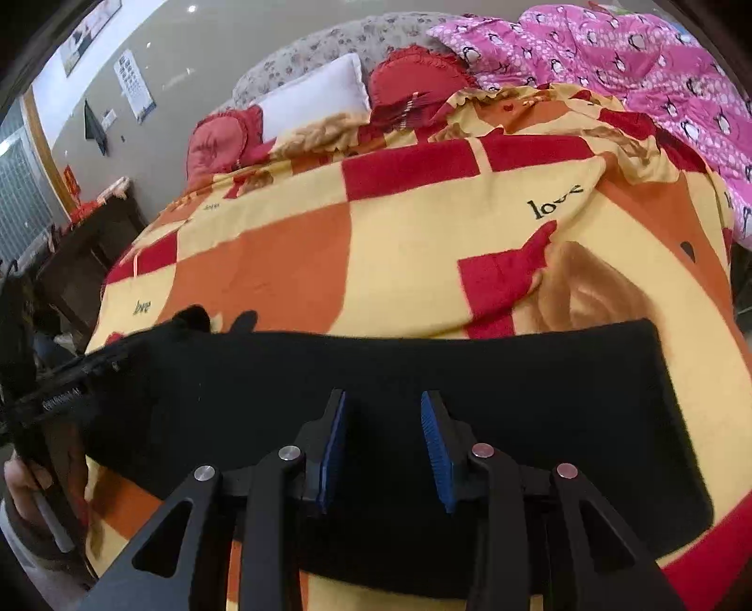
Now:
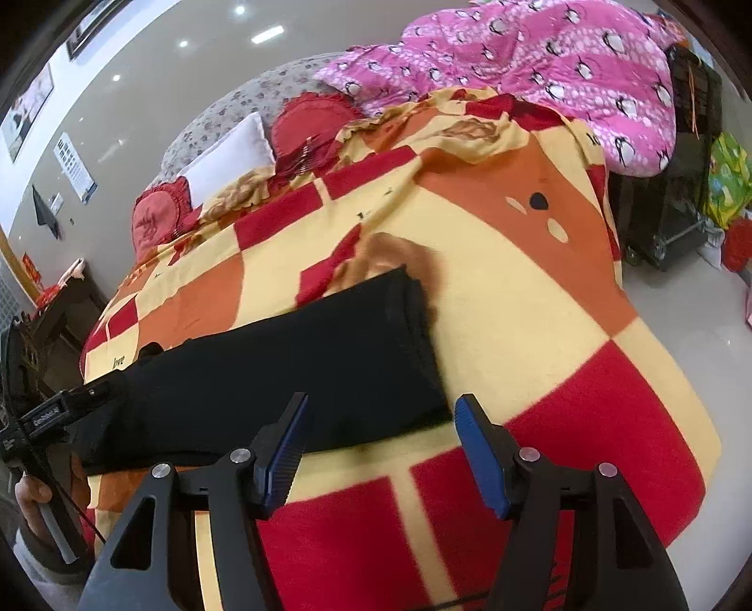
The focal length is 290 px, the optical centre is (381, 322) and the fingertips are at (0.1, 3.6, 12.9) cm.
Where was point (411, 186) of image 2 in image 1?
[594, 191]
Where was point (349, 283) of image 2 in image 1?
[548, 307]
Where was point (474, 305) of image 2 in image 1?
[699, 380]
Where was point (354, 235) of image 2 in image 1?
[545, 234]
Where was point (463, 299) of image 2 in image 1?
[685, 367]
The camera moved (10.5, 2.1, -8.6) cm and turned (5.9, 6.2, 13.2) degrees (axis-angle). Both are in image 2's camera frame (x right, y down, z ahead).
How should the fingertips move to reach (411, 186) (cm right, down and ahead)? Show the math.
Same point in image 1: (594, 191)
Lens distortion: too large to triangulate
Depth by eye ≈ 30.0 cm
Right of the camera ≈ 3.4 cm
Down from the camera ≈ -15.3 cm
From the fingertips = (right, down, depth) − fingertips = (3.4, -15.3, 30.0) − (0.1, 3.6, 12.9) = (3.3, -18.9, 17.1) cm
Between the fingers? no
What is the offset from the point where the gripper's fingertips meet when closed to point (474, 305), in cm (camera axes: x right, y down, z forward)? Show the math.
Same point in image 1: (699, 380)
Lens distortion: too large to triangulate
Depth by eye ≈ 17.8 cm
Right of the camera ≈ 5.9 cm
Down from the camera ≈ -1.1 cm
From the fingertips = (right, down, depth) − fingertips = (5.9, -1.1, 17.8) − (0.1, 3.6, 12.9) = (5.8, -4.7, 4.9) cm
Between the fingers? no
